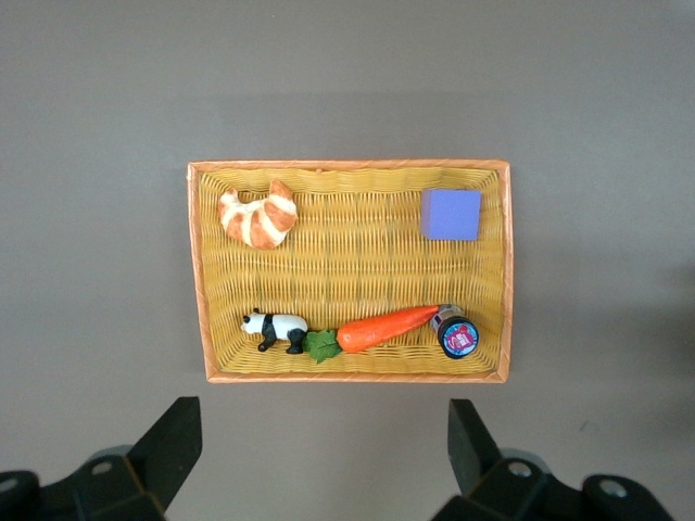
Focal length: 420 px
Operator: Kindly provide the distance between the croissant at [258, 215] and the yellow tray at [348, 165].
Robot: Roughly 128 mm
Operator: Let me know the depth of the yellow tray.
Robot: Roughly 513 mm
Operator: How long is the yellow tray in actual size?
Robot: Roughly 399 mm
